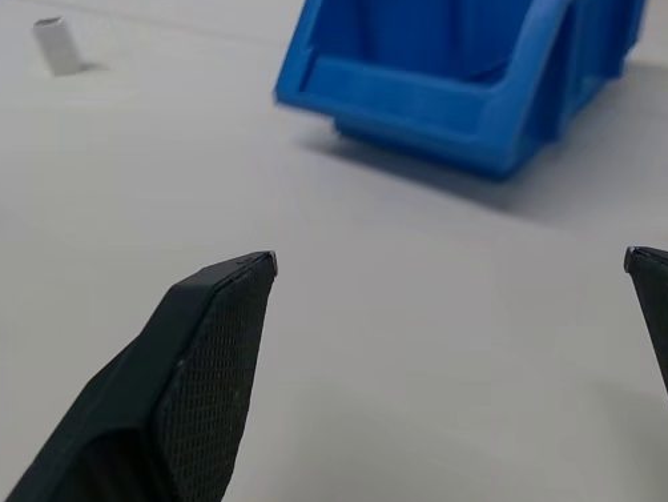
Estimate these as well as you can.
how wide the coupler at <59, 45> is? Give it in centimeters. 2.3 centimeters
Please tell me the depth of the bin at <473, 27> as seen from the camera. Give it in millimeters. 335 millimeters
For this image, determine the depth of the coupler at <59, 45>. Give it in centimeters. 35.4 centimeters
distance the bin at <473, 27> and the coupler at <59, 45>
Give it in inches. 11.1 inches
